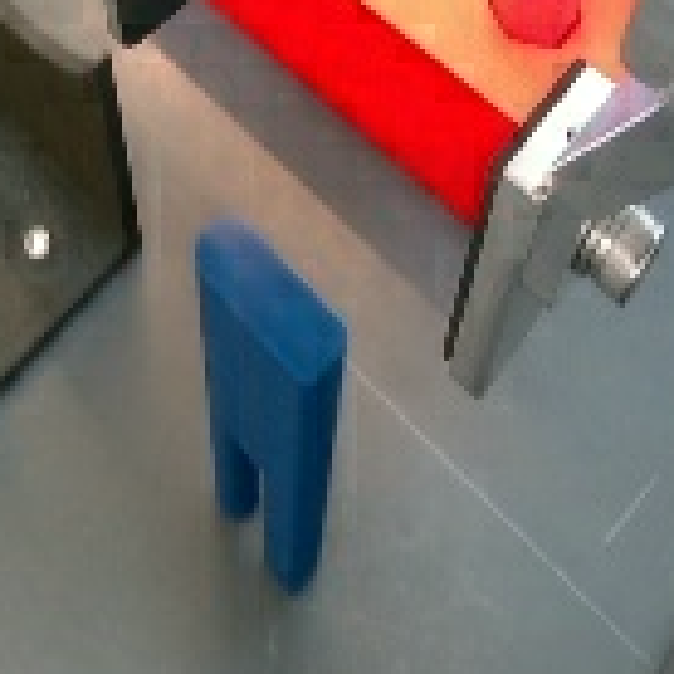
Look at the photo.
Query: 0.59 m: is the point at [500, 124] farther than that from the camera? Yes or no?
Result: No
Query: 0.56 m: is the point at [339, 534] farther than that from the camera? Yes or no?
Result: No
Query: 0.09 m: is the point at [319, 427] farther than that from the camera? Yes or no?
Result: Yes
